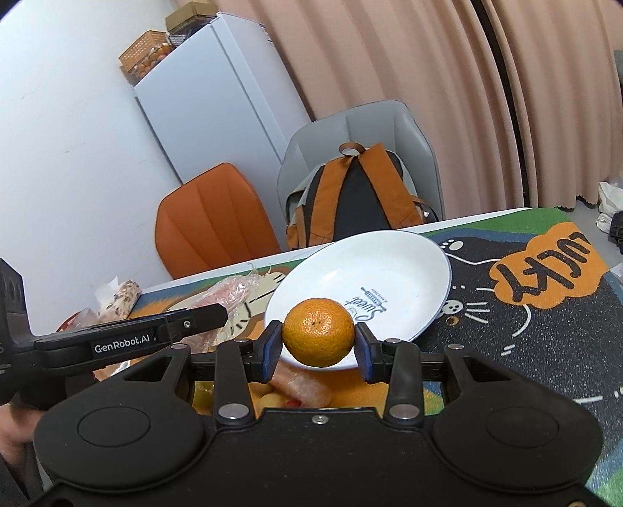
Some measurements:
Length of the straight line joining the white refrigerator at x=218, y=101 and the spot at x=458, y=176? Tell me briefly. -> Best guess: 1158 mm.
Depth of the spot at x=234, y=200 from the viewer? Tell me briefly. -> About 1029 mm from the camera.
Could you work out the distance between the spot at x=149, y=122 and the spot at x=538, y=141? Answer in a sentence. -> The distance is about 1843 mm.
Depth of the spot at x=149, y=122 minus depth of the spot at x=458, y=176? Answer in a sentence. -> That's about -273 mm.
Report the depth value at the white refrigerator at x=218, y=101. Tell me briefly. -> Around 927 mm.
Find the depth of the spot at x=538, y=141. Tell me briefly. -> Depth: 1043 mm.
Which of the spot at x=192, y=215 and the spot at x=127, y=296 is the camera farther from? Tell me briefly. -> The spot at x=192, y=215, I'd say.
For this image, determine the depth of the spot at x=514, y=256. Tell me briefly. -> Depth: 277 mm.
